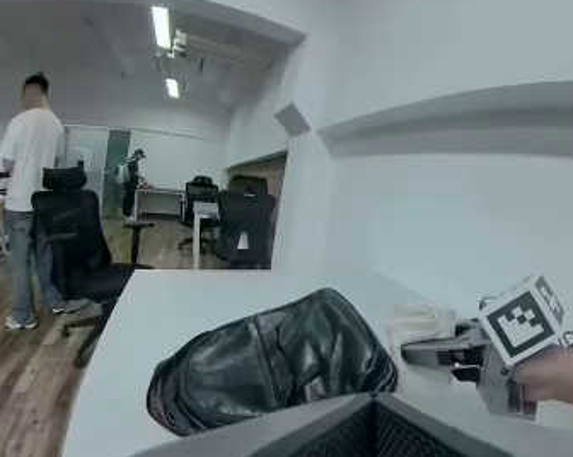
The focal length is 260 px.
- Please give distance of the backpack near (268, 358) from the point at (321, 231). [cm] Round it.
- 145 cm
- Please give distance of the point at (463, 103) from the point at (514, 58). [cm] Round it.
- 24 cm
- Please give distance of the point at (254, 96) from the point at (280, 268). [cm] Round it.
- 348 cm
- Please give distance of the point at (365, 104) from the point at (464, 80). [cm] Round it.
- 56 cm
- How far is the point at (464, 80) from where the picture was taken, in cm? Round it.
- 66 cm
- Work out how far the point at (321, 231) is from the camera's viewpoint. [cm] Round it.
- 179 cm
